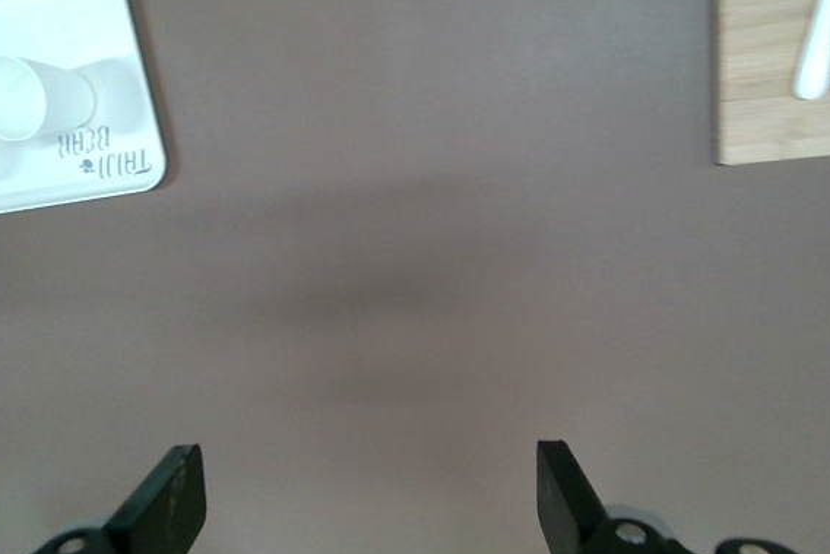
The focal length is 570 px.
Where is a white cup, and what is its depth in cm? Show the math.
Pixel: (22, 98)
Endpoints: (31, 60), (31, 136)
Size in pixels = 136 - 60 = 76 px
Real size ≈ 6.8 cm
Distance = focal length · real size / size in pixels = 570 · 6.8 / 76 = 51.0 cm
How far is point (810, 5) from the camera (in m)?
0.454
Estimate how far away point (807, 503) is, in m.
0.565
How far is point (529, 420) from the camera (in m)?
0.590
